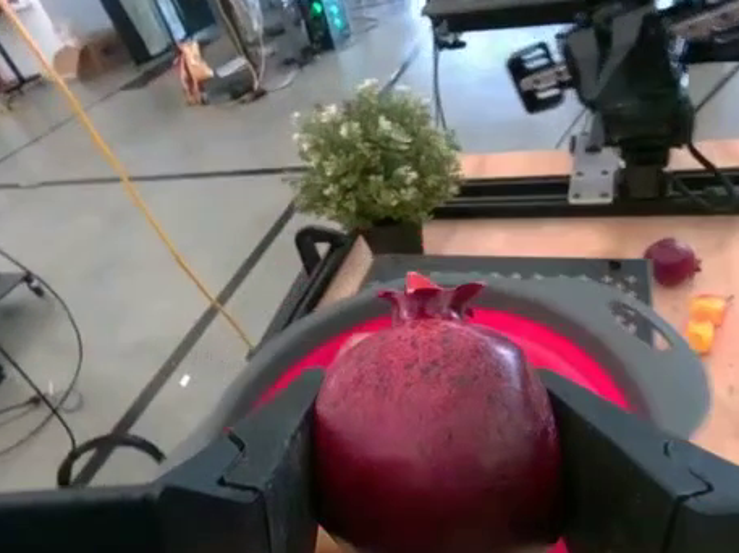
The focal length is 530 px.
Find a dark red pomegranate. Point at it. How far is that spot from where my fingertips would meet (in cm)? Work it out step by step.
Where the fingertips would meet: at (431, 388), depth ≈ 11.0 cm
Dark red pomegranate: at (435, 429), depth ≈ 7.8 cm
Forward = object depth − fingertip depth = 7.8 − 11.0 = -3.2 cm
Right of the fingertips ≈ -0.2 cm
Down from the fingertips ≈ 0.1 cm
Distance = √(forward² + right² + down²) = √((-3.2)² + (-0.2)² + 0.1²) = 3.2 cm
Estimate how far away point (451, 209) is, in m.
0.73
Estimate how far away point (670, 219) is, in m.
0.62
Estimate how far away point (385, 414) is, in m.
0.08
